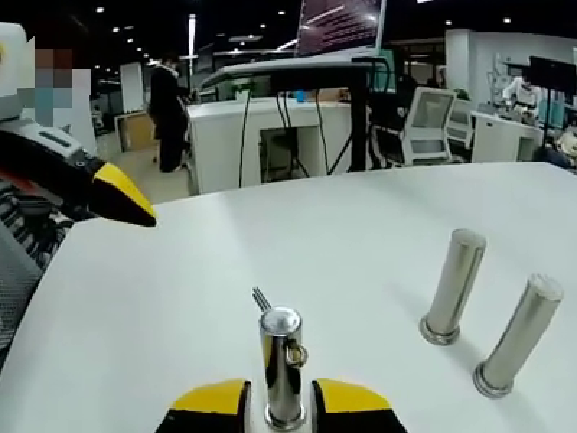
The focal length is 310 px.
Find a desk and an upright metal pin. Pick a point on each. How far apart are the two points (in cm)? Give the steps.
Desk: at (361, 234), depth ≈ 27.1 cm
Upright metal pin: at (283, 357), depth ≈ 9.1 cm
Difference in the image plane ≈ 9.4 cm
Depth difference = 27.1 - 9.1 = 18.0 cm
Total distance = √(difference in the image plane² + depth difference²) = √(9.4² + 18.0²) = 20.3 cm
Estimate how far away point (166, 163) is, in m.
3.45
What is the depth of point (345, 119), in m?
1.67
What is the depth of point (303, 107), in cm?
162.2
